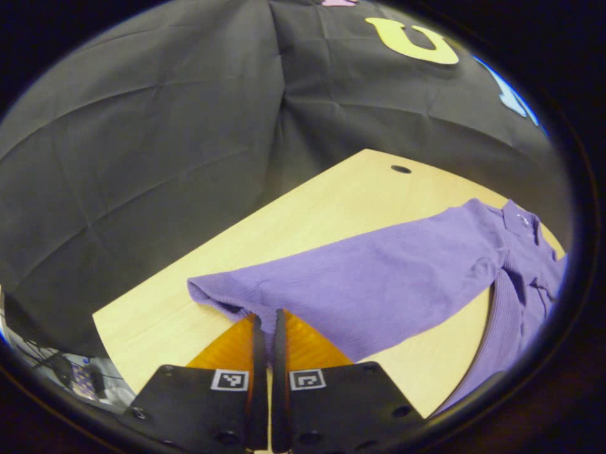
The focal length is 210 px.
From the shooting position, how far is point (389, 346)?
0.409 feet

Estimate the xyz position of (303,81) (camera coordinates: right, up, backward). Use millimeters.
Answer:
(46, 835, -766)

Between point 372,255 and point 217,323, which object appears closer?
point 217,323

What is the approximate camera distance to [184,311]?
150 millimetres

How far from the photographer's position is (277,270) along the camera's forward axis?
0.186 meters

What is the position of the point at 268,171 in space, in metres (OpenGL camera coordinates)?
(-0.168, 0.320, -0.980)

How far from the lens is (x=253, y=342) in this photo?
0.092 meters

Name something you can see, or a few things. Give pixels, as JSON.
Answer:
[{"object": "tabletop", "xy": [320, 214]}]

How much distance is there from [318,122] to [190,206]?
75.4 centimetres

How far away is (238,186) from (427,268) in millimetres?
827

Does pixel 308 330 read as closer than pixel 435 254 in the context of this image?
Yes

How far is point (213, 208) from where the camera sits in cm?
78.5

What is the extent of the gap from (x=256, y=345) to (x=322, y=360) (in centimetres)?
3.7

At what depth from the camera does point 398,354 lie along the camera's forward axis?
4.77 inches

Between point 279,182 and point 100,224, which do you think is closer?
point 100,224

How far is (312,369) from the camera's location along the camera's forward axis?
0.228ft

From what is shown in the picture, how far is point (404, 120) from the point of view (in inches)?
23.83

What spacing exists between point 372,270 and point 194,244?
2.543ft
